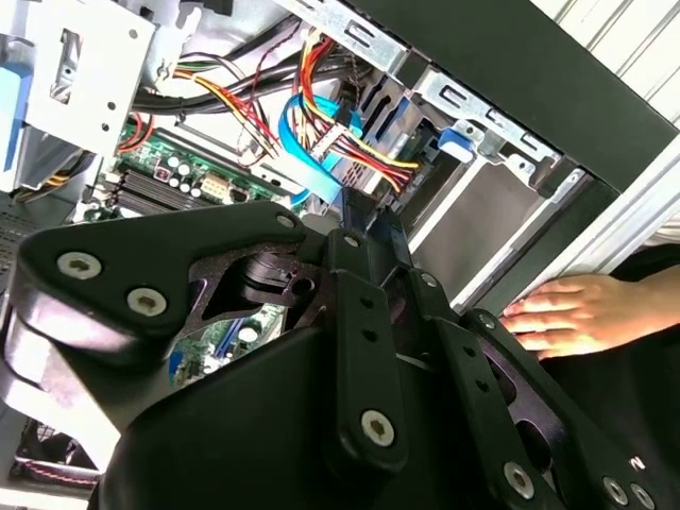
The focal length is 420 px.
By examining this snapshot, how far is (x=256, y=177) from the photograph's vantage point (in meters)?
0.358

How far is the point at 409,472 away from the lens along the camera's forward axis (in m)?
0.069

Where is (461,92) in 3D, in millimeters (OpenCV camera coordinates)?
(51, -67, 175)

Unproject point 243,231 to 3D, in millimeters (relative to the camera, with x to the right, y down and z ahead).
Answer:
(-22, -5, 99)

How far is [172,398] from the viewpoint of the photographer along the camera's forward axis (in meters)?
0.063

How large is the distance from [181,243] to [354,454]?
0.171 ft

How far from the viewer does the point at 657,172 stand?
1.339ft

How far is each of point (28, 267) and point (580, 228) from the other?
23.1 cm

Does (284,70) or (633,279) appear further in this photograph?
(633,279)

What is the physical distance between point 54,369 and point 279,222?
6.0 cm

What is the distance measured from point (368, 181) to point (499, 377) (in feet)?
0.436

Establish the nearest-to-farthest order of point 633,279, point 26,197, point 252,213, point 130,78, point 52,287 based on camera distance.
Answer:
1. point 52,287
2. point 252,213
3. point 130,78
4. point 26,197
5. point 633,279

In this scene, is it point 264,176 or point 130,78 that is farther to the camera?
point 264,176

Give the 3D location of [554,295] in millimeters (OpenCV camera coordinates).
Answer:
(235, 47, 455)

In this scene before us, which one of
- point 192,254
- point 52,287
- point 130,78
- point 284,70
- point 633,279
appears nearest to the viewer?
point 52,287

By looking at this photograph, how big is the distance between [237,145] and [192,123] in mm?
37

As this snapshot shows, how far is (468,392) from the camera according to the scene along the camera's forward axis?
8.3 cm

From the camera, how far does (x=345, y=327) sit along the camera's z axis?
3.30 inches

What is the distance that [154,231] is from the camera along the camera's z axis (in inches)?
3.33

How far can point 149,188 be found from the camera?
0.338 meters

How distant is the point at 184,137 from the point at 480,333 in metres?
0.292

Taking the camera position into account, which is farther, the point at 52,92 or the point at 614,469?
the point at 52,92

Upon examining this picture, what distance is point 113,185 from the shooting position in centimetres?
31.8
